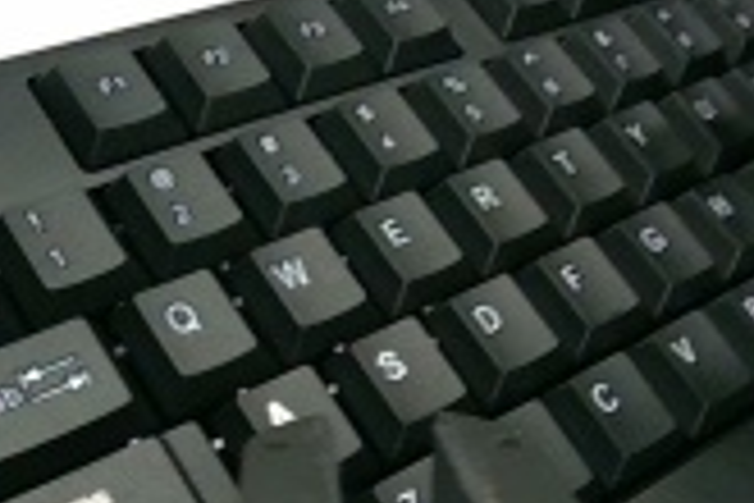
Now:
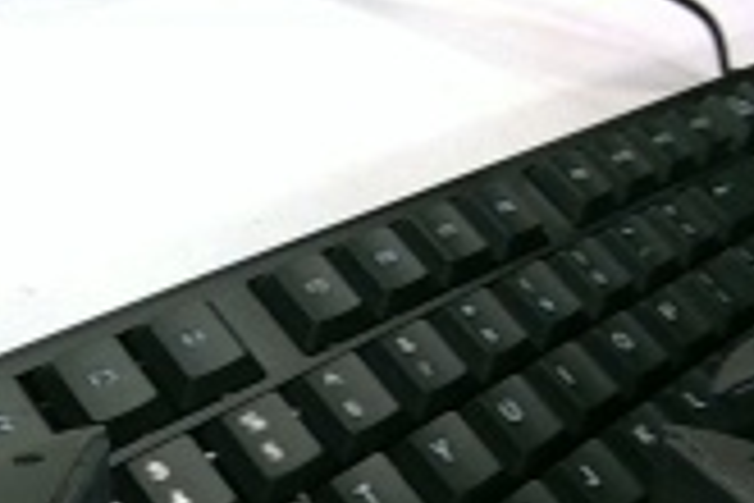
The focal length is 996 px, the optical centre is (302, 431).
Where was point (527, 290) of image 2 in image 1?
[724, 5]
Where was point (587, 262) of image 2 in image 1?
out of view
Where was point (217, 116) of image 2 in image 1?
out of view
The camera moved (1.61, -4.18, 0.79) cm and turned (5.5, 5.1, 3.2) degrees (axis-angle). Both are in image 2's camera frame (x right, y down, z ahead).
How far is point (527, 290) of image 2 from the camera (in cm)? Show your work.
Same point in image 1: (724, 5)
Lens distortion: small
With the camera's turn undone = (724, 5) rotated by (-5.5, -5.1, -3.2) degrees = (590, 106)
Parallax in y = 106 − 290 = -184 px
Pixels from centre = 106 − 431 = -325 px
Depth = (focal length × move down − pixels from centre × move ahead) / parallax = (996 × (-4.18) − (-325) × 0.79) / (-184) = (-4163.28 − (-256.75)) / (-184) = -3906.53 / (-184) = 21.2 cm
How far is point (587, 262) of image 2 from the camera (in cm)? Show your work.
Same point in image 1: out of view, so can't triangulate
Estimated depth ≈ 21.9 cm
